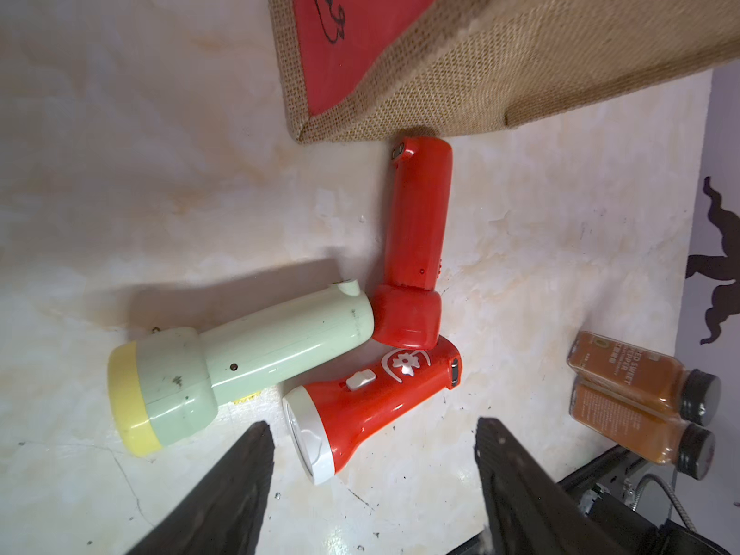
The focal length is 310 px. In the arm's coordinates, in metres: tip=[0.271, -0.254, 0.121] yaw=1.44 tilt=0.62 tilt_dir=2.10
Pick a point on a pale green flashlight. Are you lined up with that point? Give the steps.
Pale green flashlight: pixel (269, 350)
Where the gripper would land if it went straight down: (302, 360)
Gap right in the picture ≈ -0.016 m
Gap up in the picture ≈ 0.008 m
Picture right, in the arm's axes = (cos(yaw), sin(yaw)) = (cos(1.44), sin(1.44)) = (0.130, 0.991)
Picture up, in the arm's axes = (-sin(yaw), cos(yaw)) = (-0.991, 0.130)
Move = gap right · picture right + gap up · picture up = -0.016 · (0.130, 0.991) + 0.008 · (-0.991, 0.130) = (-0.010, -0.015) m
New position = tip + move = (0.271, -0.254) + (-0.010, -0.015) = (0.261, -0.269) m
Length of the move = √((-0.010)² + (-0.015)²) = 0.018 m
Lined up (within 0.02 m)? 0.018 < 0.02, so yes
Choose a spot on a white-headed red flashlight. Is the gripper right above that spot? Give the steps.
White-headed red flashlight: pixel (370, 403)
Where the gripper would land if it went straight down: (302, 360)
Gap right in the picture ≈ 0.040 m
Gap up in the picture ≈ -0.032 m
Picture right, in the arm's axes = (cos(yaw), sin(yaw)) = (cos(1.44), sin(1.44)) = (0.130, 0.991)
Picture up, in the arm's axes = (-sin(yaw), cos(yaw)) = (-0.991, 0.130)
Move = gap right · picture right + gap up · picture up = 0.040 · (0.130, 0.991) + (-0.032) · (-0.991, 0.130) = (0.037, 0.035) m
New position = tip + move = (0.271, -0.254) + (0.037, 0.035) = (0.308, -0.219) m
Length of the move = √(0.037² + 0.035²) = 0.051 m
Lined up (within 0.02 m)? 0.051 ≥ 0.02, so no
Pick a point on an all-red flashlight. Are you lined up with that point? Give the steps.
All-red flashlight: pixel (418, 225)
Where the gripper would land if it went straight down: (302, 360)
Gap right in the picture ≈ 0.074 m
Gap up in the picture ≈ 0.063 m
Picture right, in the arm's axes = (cos(yaw), sin(yaw)) = (cos(1.44), sin(1.44)) = (0.130, 0.991)
Picture up, in the arm's axes = (-sin(yaw), cos(yaw)) = (-0.991, 0.130)
Move = gap right · picture right + gap up · picture up = 0.074 · (0.130, 0.991) + 0.063 · (-0.991, 0.130) = (-0.053, 0.082) m
New position = tip + move = (0.271, -0.254) + (-0.053, 0.082) = (0.218, -0.172) m
Length of the move = √((-0.053)² + 0.082²) = 0.098 m
Lined up (within 0.02 m)? 0.098 ≥ 0.02, so no
